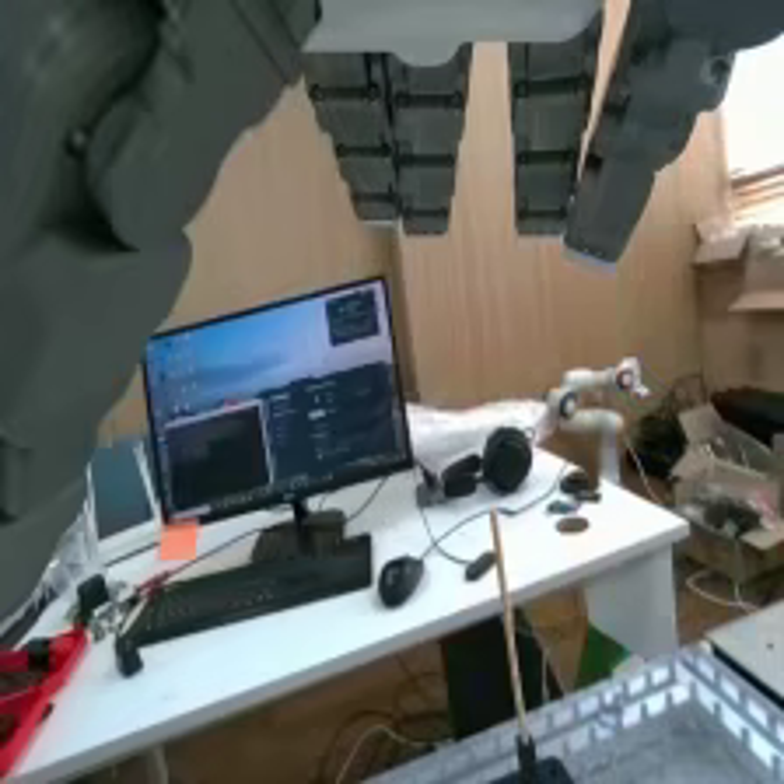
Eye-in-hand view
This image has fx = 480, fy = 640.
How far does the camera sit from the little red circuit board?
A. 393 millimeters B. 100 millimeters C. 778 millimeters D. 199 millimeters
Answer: C
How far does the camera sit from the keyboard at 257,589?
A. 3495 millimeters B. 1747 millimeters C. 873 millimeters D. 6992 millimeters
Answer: C
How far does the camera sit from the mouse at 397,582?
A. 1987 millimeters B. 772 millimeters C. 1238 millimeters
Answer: B
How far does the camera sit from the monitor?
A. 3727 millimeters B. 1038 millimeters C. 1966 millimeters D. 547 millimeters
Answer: B
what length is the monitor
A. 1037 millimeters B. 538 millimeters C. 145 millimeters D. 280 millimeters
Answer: B
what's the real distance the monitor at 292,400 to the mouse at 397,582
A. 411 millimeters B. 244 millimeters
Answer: A
